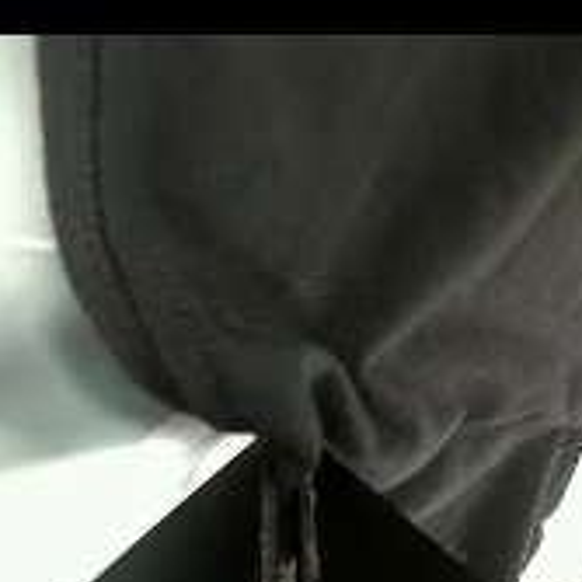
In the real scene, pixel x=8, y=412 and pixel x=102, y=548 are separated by 45 mm, point to point.
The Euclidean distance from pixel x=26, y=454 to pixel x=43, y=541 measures 23 mm.
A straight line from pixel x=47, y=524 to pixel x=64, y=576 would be 17 mm long.
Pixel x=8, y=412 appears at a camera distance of 126 mm.
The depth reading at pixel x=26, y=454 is 133 mm.
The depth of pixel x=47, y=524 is 145 mm.
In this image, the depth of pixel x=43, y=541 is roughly 147 mm.
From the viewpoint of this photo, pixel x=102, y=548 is 158 mm away.
